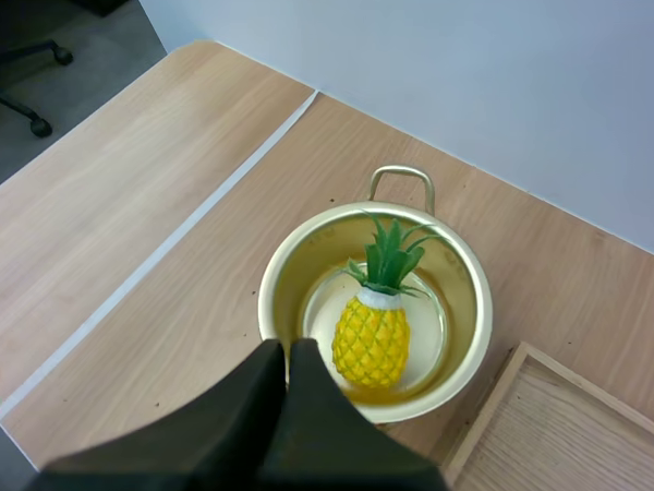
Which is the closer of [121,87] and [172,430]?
[172,430]

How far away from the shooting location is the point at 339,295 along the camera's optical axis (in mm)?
376

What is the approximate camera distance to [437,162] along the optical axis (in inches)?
17.34

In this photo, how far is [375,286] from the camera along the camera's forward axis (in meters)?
0.300

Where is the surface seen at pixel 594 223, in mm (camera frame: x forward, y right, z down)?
(387, 251, -21)

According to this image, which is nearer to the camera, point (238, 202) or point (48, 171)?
point (238, 202)

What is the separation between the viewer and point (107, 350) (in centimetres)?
37.6

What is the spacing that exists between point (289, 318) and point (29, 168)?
0.373 metres

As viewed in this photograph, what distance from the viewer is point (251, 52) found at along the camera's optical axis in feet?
1.756

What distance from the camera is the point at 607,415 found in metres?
0.304

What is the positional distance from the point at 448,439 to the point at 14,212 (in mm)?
488

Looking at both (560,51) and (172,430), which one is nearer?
(172,430)

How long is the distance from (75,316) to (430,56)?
39.8cm

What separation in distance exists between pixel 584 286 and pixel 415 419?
0.620 ft

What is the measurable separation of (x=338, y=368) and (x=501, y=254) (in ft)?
0.619

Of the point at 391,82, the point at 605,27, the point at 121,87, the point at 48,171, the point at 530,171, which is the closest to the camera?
the point at 605,27

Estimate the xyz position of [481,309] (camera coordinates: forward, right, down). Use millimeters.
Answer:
(289, 106, 44)

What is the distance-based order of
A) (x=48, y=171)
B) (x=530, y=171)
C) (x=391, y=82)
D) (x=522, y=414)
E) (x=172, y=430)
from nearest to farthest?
(x=172, y=430) → (x=522, y=414) → (x=530, y=171) → (x=391, y=82) → (x=48, y=171)

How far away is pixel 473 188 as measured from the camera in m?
0.421

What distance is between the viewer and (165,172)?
1.531ft

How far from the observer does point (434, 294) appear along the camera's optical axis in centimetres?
36.1

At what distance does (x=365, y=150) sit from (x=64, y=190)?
334 mm

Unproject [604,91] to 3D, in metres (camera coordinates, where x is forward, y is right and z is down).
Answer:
(0.288, 0.194, -0.108)
